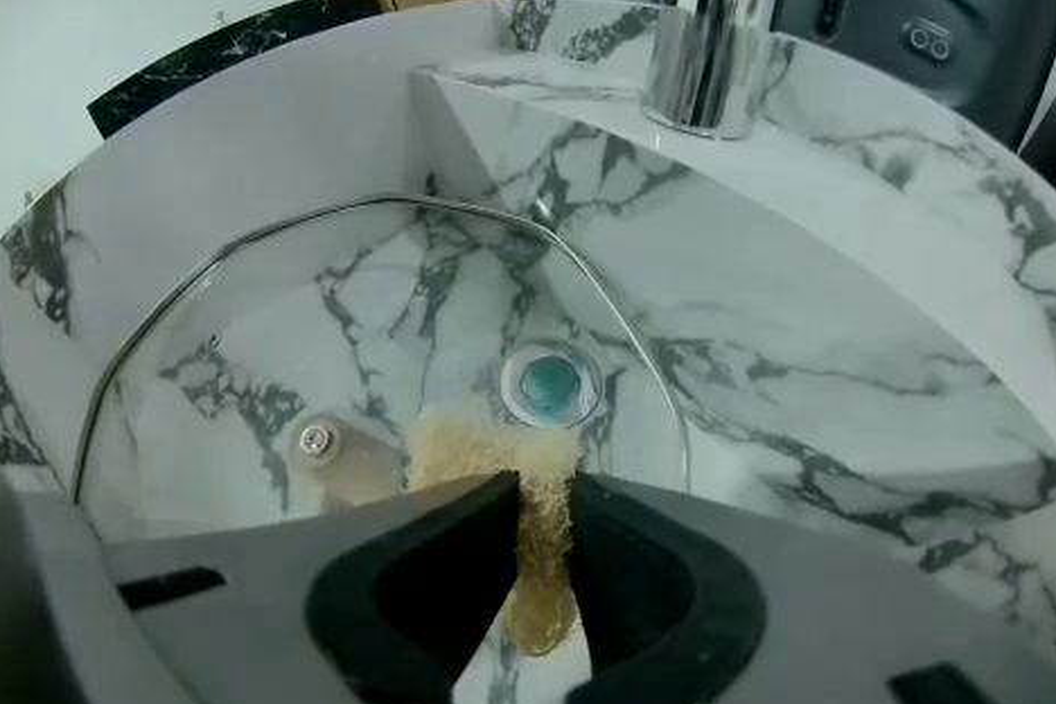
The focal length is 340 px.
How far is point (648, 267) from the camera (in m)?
0.142
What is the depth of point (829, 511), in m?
0.120
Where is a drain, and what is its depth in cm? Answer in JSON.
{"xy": [547, 380], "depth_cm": 19.6}
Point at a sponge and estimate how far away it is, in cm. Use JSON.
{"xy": [452, 445], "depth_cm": 10.9}
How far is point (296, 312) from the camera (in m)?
0.228
